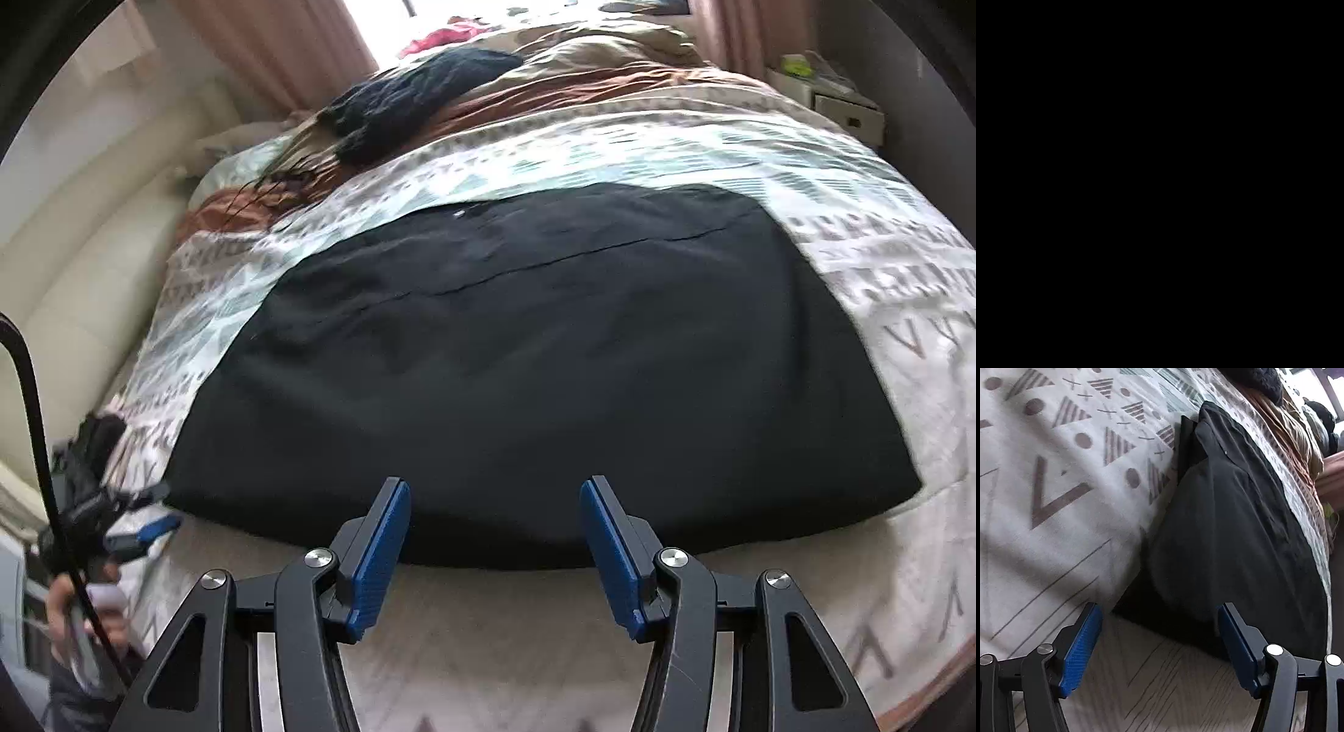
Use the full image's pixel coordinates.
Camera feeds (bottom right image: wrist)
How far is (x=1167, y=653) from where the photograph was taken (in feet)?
0.43

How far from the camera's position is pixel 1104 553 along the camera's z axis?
0.395 ft

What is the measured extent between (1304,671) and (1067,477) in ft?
0.49

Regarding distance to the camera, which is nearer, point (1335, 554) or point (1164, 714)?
point (1164, 714)

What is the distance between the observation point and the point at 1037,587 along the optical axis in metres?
0.09

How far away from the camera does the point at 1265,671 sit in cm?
6.7

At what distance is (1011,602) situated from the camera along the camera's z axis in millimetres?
81

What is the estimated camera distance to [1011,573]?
0.272 feet

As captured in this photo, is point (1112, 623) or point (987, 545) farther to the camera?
point (1112, 623)

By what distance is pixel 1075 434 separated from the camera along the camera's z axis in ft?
0.41

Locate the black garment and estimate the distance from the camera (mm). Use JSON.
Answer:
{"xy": [1234, 528], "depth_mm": 171}

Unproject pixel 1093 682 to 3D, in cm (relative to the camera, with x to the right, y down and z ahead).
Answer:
(-3.6, 7.1, 9.6)

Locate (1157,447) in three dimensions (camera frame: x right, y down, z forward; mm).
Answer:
(-4, -96, 189)

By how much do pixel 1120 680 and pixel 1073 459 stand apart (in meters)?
0.13

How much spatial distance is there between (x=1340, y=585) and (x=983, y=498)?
2043mm

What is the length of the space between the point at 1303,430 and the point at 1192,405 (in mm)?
955

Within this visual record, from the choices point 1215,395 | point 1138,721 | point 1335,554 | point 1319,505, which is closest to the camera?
point 1138,721

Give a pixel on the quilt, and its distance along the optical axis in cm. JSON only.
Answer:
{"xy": [1014, 461], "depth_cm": 9.1}

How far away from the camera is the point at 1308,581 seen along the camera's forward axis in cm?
36.8
